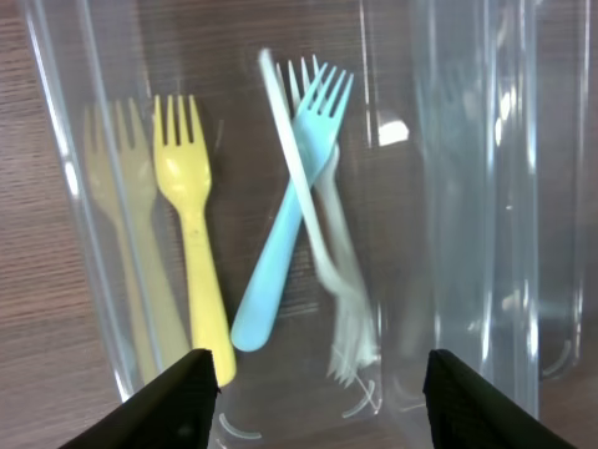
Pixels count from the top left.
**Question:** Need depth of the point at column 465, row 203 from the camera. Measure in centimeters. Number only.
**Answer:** 24.4

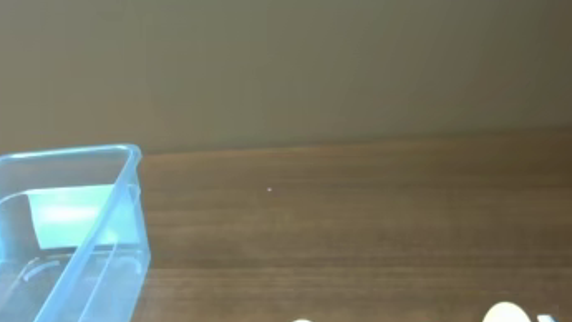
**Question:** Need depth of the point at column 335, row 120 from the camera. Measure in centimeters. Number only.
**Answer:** 62.3

